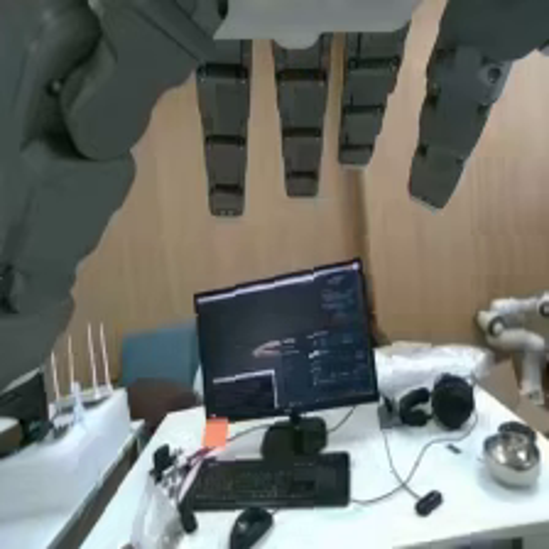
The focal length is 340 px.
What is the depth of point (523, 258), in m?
2.569
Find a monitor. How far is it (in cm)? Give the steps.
Pixel: (297, 341)
Endpoints: (203, 354), (368, 331)
Apparent size = √((368 - 203)² + (354 - 331)²) = 167 px
Real size ≈ 52.0 cm
Depth = focal length · real size / apparent size = 340 · 52.0 / 167 = 105.9 cm
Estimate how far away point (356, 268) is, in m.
1.021
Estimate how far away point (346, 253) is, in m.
2.696
